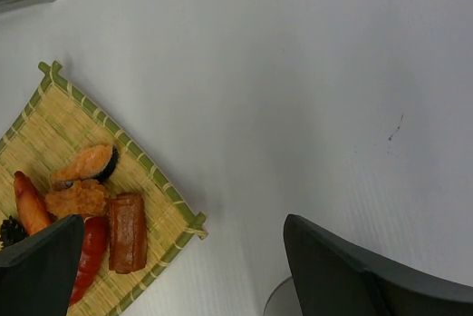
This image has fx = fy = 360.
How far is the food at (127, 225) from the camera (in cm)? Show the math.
Actual size ≈ 7.1 cm
Endpoints: (127, 193), (127, 272)
Apparent size = 272 - 193 = 79 px
Depth = focal length × actual size / apparent size = 360 × 7.1 / 79 = 32.4 cm
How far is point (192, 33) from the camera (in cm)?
32.7
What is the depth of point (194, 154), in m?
0.325
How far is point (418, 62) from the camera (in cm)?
28.4
